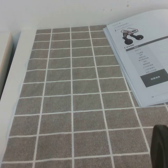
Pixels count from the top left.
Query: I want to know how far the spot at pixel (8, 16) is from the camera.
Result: Maybe 54.0 centimetres.
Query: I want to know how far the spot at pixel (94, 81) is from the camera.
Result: Maybe 39.3 centimetres.
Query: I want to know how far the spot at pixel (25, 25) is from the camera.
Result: Maybe 55.9 centimetres.
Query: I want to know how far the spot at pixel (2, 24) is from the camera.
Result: Maybe 55.4 centimetres.
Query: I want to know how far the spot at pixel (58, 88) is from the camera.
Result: Maybe 38.4 centimetres.
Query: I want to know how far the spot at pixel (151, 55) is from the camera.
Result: Maybe 41.3 centimetres.
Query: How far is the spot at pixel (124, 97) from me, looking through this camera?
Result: Roughly 35.9 centimetres from the viewpoint.
